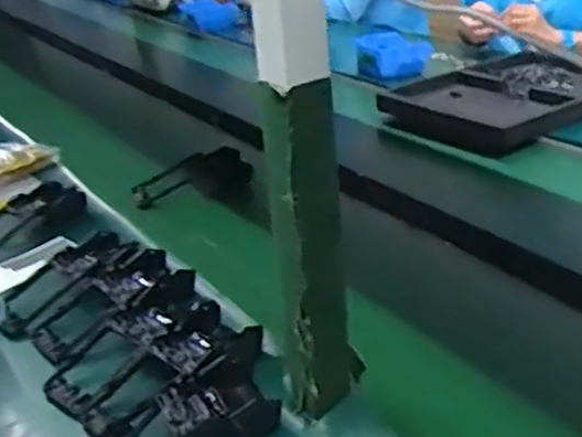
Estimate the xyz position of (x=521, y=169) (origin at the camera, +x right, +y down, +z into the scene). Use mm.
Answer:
(373, -79, 1290)

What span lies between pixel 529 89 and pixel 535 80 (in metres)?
0.060

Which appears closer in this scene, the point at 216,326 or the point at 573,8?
the point at 216,326

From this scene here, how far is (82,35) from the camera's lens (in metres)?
2.730

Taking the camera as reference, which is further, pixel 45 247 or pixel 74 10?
pixel 74 10

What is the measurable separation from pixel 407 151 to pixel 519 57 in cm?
36.9

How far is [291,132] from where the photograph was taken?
22.90 inches

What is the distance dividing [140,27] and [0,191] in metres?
1.389

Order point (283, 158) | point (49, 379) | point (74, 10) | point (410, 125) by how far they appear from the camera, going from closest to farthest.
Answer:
point (283, 158), point (49, 379), point (410, 125), point (74, 10)

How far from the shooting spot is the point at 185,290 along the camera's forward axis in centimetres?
92.1

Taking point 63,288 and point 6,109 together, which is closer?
point 63,288

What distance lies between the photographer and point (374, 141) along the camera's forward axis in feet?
4.691

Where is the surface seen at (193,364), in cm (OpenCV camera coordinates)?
(-9.4, 14.1, 77.2)

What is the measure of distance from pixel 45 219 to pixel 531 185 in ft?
2.445

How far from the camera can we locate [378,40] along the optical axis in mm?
1745

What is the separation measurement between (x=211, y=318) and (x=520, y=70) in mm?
969

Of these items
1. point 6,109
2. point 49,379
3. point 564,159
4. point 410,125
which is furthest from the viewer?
point 6,109

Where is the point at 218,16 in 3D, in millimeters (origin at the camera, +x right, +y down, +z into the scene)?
(-213, -598, 2370)

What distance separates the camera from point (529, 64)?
1558 mm

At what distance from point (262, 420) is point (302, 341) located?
82 mm

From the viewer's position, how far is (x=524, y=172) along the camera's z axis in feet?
4.227

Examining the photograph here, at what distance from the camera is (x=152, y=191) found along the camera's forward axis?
122.2cm

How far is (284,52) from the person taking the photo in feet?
1.871
